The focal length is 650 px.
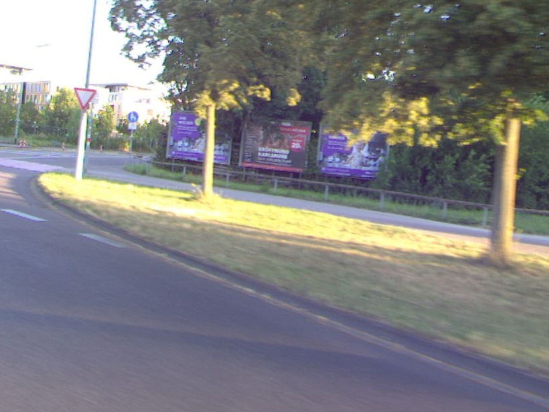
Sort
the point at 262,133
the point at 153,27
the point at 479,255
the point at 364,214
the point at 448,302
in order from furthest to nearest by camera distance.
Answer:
the point at 262,133 > the point at 364,214 > the point at 153,27 > the point at 479,255 > the point at 448,302

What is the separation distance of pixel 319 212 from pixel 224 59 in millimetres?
5665

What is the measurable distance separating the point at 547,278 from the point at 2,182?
15124 millimetres

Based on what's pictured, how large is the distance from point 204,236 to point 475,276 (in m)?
4.66

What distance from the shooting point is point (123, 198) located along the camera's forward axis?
678 inches

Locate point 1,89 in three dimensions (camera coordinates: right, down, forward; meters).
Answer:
(-28.43, -11.79, 69.04)

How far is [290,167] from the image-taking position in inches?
1378

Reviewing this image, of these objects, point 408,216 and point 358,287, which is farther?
point 408,216

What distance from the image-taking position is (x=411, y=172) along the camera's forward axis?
30.7m

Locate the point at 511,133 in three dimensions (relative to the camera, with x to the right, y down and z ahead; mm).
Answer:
(4499, -1316, 12091)

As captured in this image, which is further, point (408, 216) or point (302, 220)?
point (408, 216)

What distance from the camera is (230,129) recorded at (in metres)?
35.2

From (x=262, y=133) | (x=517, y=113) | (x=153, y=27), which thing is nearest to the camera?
(x=517, y=113)

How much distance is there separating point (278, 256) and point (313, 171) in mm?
24694

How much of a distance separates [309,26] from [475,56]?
4.41 metres

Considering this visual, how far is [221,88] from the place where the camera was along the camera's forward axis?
55.4 feet

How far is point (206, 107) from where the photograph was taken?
656 inches

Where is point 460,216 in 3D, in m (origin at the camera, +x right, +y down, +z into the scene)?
(6.98, 0.37, 24.20)

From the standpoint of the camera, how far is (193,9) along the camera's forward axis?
53.8 feet

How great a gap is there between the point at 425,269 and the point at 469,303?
2.97 m

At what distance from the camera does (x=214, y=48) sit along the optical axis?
1858 cm

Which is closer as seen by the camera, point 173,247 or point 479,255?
point 173,247

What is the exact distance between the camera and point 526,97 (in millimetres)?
8147
